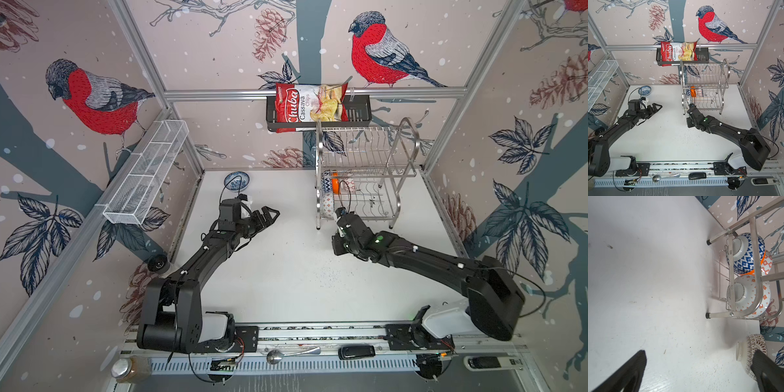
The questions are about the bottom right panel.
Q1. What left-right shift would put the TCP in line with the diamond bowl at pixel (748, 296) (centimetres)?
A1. Right: 12.0 centimetres.

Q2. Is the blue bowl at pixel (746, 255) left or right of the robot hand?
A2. Right.

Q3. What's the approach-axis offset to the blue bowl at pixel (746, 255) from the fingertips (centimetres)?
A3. Around 24.0 centimetres.

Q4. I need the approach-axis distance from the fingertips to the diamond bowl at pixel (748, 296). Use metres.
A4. Around 0.167 metres.

